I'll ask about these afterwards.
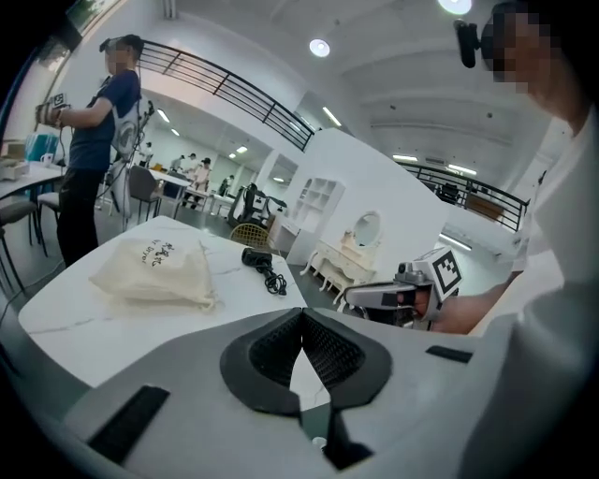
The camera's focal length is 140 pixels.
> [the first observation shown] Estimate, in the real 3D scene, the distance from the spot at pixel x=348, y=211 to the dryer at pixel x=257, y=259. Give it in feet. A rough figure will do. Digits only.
8
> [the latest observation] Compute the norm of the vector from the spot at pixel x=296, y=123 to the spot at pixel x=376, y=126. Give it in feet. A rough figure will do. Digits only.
14
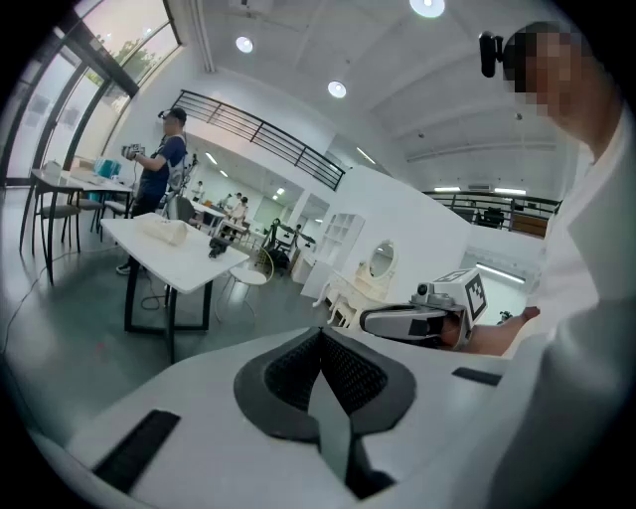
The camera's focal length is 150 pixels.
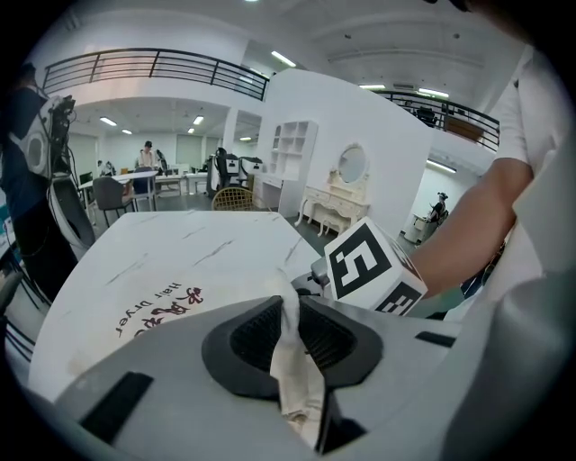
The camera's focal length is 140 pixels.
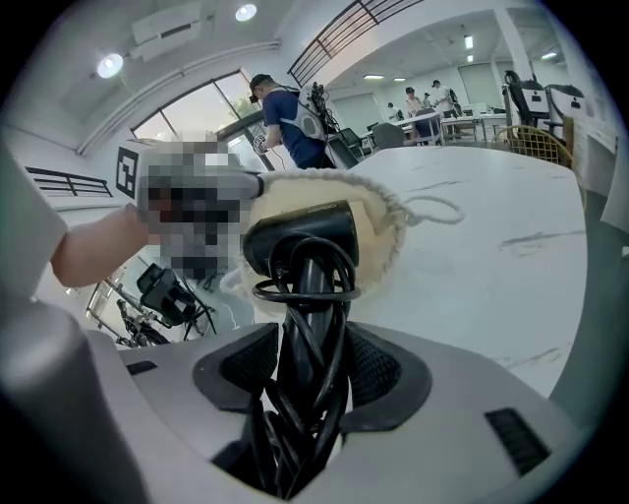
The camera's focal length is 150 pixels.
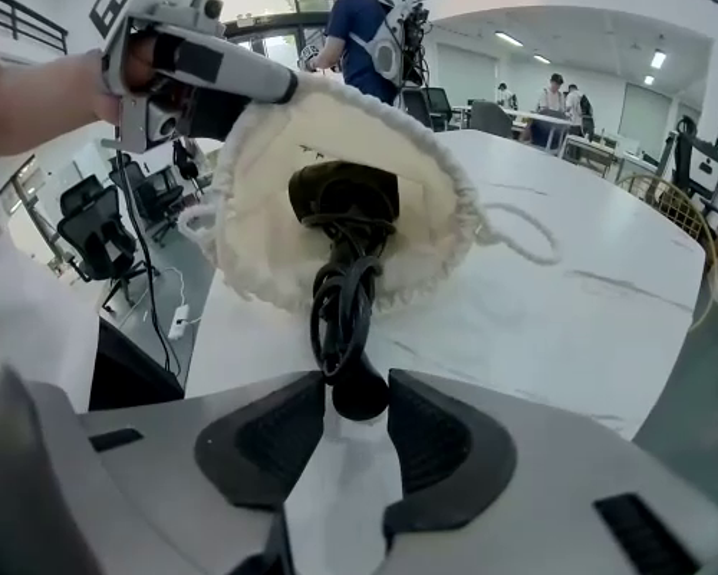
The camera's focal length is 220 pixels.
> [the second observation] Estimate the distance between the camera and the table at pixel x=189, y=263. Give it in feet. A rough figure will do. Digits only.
2
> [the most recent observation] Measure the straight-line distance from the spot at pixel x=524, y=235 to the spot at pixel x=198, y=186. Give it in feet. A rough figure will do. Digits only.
15
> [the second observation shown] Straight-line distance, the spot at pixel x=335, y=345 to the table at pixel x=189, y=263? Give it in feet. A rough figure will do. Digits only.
3
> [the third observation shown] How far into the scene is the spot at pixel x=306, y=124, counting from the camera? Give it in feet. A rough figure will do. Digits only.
7
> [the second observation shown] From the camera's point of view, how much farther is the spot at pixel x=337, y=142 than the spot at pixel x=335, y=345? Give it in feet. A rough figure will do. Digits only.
18
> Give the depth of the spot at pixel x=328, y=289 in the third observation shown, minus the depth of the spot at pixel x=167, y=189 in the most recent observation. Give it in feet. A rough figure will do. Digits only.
-6
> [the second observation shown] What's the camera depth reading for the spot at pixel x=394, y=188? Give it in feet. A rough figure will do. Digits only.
9
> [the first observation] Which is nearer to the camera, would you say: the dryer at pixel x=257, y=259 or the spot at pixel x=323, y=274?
dryer at pixel x=257, y=259
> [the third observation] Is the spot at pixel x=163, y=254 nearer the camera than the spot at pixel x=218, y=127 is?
yes
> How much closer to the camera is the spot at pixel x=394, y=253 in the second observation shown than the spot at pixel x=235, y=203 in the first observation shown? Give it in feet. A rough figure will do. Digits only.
4
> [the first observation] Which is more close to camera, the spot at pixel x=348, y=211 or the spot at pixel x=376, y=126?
spot at pixel x=348, y=211
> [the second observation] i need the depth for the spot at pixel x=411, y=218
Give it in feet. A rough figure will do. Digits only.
7
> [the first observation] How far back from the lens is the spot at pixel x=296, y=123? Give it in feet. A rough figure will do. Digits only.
13
